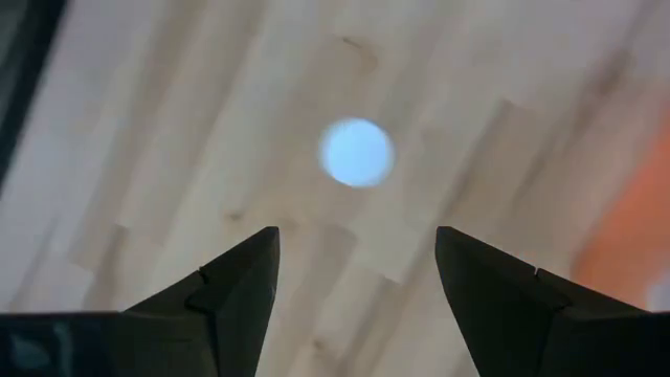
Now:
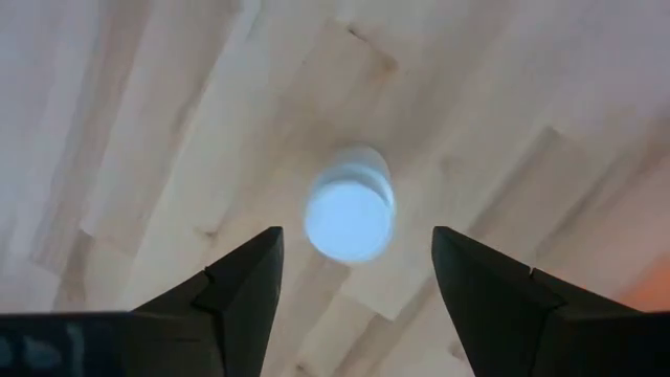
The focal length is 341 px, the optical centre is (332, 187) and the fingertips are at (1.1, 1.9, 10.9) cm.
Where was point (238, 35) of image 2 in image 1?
[257, 51]
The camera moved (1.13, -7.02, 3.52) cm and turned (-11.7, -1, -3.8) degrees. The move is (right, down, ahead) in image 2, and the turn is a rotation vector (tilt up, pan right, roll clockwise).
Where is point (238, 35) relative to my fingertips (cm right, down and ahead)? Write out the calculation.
Same point in image 1: (257, 51)
Lens distortion: small
Corrected for the turn = (257, 51) rotated by (11.7, 1, 3.8) degrees = (268, -43)
Shift in y = -43 - 35 = -78 px
Pixels from centre = -43 - 187 = -230 px
Depth = (focal length · move down - pixels from centre · move ahead) / shift = (341 · (-7.02) - (-230) · 3.52) / (-78) = (-2393.82 - (-809.6)) / (-78) = -1584.22 / (-78) = 20.3 cm
Right of the camera ≈ -5.6 cm
Down from the camera ≈ -9.2 cm
From the fingertips = (right, down, depth) - fingertips = (-5.6, -9.2, 20.3) - (1.1, 1.9, 10.9) = (-6.7, -11.1, 9.4) cm
Would the fingertips close on that exact spot? no
